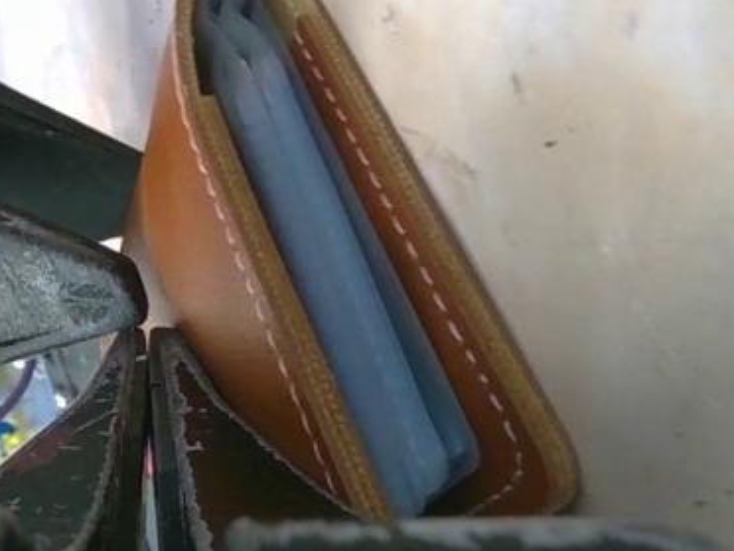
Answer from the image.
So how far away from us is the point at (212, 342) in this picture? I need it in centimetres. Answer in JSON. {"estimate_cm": 11.5}
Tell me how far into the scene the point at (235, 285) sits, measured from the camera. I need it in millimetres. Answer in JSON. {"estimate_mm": 101}
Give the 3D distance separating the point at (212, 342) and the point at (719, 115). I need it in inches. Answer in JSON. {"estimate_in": 2.9}
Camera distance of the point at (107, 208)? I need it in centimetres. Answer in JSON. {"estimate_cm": 16.0}
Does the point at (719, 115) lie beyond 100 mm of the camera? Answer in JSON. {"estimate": false}
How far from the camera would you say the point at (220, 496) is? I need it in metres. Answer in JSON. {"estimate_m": 0.078}
